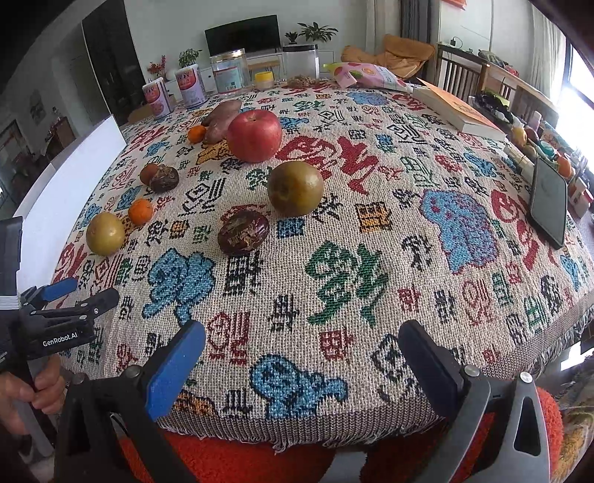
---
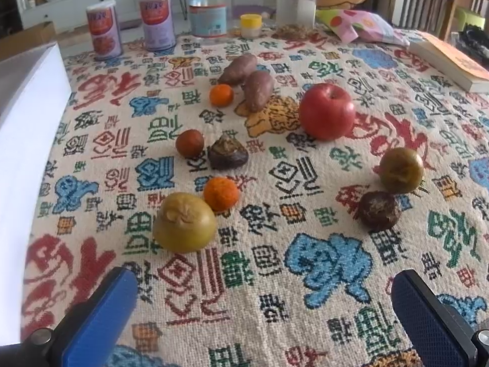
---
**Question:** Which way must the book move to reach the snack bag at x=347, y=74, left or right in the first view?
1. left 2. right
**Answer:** 1

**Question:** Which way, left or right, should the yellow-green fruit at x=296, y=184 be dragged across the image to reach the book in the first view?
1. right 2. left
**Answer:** 1

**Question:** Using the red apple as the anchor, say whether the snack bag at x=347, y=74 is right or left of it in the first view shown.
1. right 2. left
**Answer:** 1

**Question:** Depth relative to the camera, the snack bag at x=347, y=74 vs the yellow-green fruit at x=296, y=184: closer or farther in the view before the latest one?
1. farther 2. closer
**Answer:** 1

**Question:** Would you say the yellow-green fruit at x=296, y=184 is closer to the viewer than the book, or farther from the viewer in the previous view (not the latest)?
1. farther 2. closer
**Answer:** 2

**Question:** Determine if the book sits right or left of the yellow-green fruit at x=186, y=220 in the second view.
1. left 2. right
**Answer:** 2

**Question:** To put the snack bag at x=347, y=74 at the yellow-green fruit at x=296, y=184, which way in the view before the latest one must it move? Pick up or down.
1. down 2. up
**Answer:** 1

